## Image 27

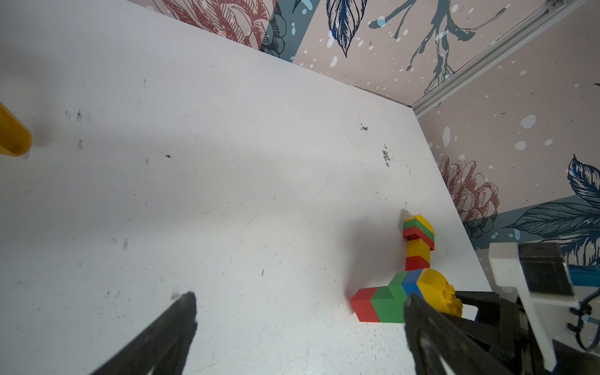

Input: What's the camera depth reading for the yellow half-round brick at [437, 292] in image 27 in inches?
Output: approx. 9.3 inches
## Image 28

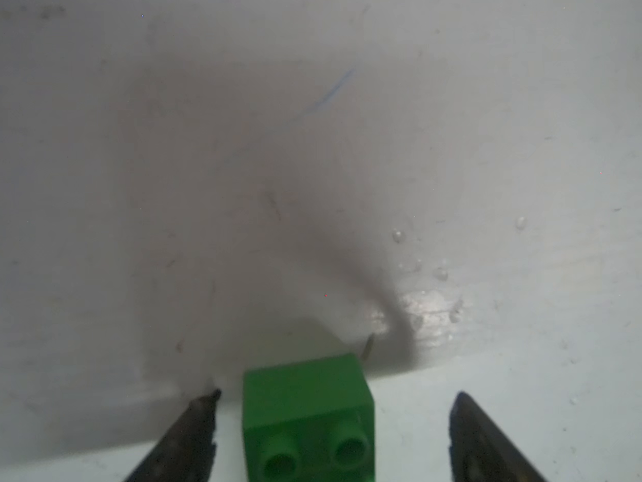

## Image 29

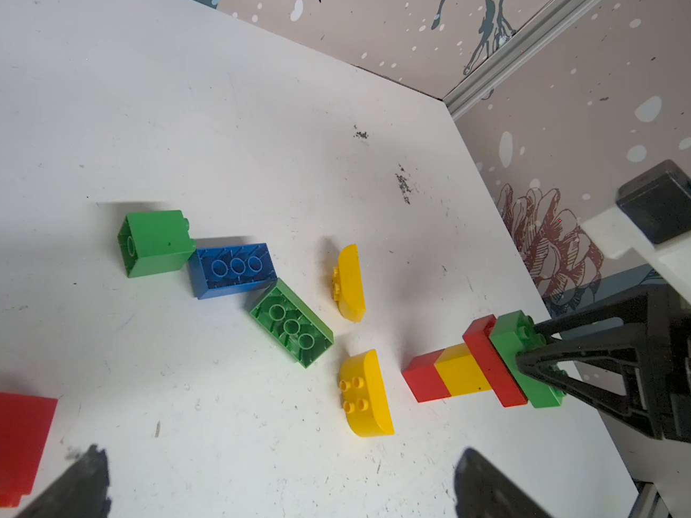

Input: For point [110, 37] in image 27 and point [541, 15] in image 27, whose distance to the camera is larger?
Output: point [541, 15] in image 27
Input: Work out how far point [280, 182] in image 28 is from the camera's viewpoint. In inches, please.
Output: approx. 3.1 inches
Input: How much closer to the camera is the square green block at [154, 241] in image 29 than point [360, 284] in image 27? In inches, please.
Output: 5.8 inches
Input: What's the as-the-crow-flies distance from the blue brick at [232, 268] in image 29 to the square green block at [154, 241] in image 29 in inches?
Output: approx. 2.4 inches
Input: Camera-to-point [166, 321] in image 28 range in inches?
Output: approx. 3.4 inches
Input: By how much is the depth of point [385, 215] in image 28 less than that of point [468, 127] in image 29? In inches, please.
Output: 30.0 inches
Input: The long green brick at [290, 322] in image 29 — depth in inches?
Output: approx. 11.1 inches
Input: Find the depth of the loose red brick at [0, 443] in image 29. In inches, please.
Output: approx. 5.1 inches
